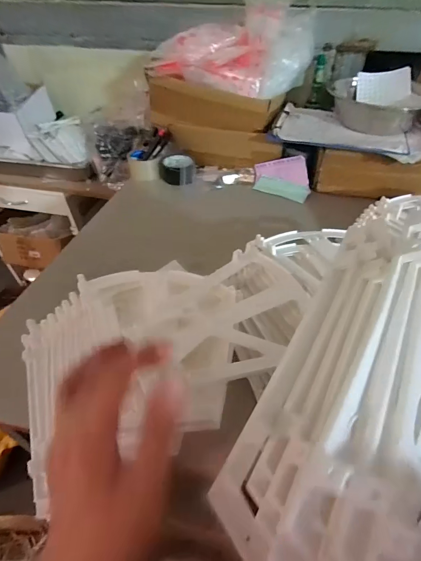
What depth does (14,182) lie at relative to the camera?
1029 millimetres

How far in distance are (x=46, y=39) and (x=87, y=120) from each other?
1.046 feet

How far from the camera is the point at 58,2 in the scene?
970mm

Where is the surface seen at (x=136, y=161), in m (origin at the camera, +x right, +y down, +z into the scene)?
(-0.189, -0.306, 0.842)

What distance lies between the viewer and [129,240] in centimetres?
65.2

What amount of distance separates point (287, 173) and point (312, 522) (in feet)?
2.48

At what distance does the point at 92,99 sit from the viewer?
1.10m

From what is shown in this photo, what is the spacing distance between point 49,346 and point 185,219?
39.9 centimetres

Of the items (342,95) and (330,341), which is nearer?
(330,341)

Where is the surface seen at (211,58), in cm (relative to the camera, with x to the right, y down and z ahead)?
(0.3, -51.8, 76.1)

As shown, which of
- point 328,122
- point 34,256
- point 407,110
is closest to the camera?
point 407,110

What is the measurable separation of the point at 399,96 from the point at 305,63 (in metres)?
0.25

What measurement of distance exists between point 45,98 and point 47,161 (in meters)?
0.22

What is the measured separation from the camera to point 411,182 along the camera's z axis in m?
0.70

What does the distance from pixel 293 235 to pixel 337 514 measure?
1.482 ft

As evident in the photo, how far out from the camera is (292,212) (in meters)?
0.74

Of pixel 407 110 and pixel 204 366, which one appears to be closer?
pixel 204 366

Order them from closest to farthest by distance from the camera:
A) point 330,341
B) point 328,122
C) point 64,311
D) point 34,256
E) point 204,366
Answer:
point 330,341, point 204,366, point 64,311, point 328,122, point 34,256

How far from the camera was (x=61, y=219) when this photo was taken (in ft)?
3.48

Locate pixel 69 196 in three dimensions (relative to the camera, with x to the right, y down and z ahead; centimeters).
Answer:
(-41.6, -24.7, 97.8)

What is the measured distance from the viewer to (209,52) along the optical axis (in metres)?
0.76

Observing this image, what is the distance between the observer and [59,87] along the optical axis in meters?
1.08
